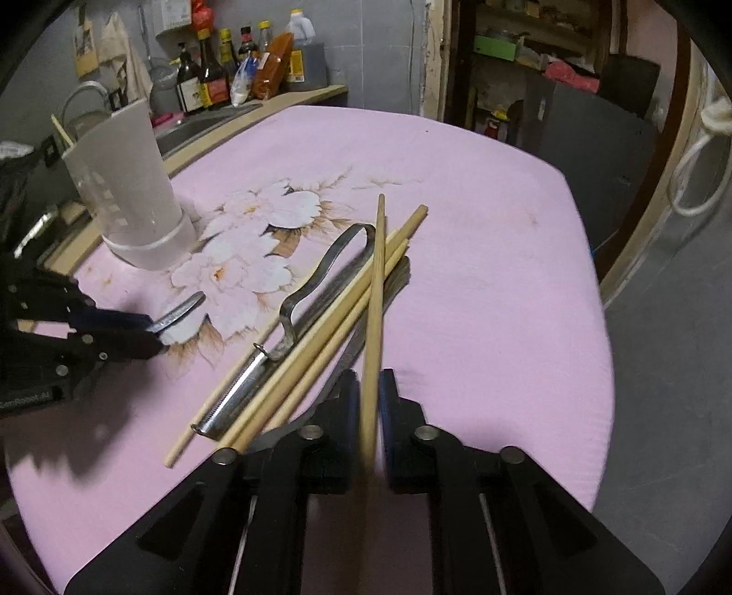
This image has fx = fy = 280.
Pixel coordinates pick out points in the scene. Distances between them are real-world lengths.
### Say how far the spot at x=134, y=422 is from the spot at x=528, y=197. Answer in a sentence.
In the real scene, the spot at x=134, y=422 and the spot at x=528, y=197 are separated by 35.6 cm, point to point.

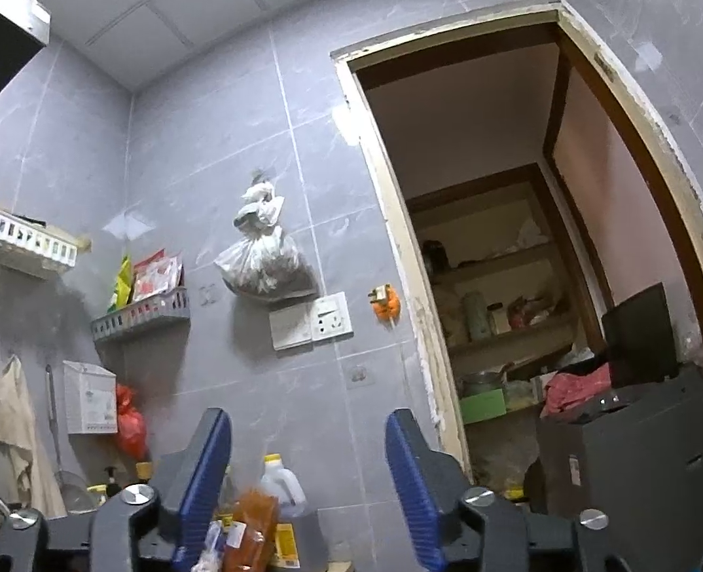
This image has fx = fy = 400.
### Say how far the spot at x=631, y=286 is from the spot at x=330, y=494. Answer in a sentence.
In the real scene, the spot at x=631, y=286 and the spot at x=330, y=494 are separated by 140.9 cm, point to point.

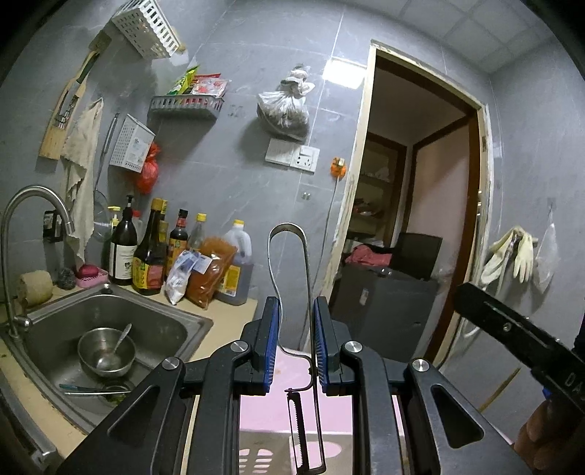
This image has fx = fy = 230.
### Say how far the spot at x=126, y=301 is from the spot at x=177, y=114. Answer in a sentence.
In the real scene, the spot at x=126, y=301 and the spot at x=177, y=114 are separated by 64.3 cm, point to point.

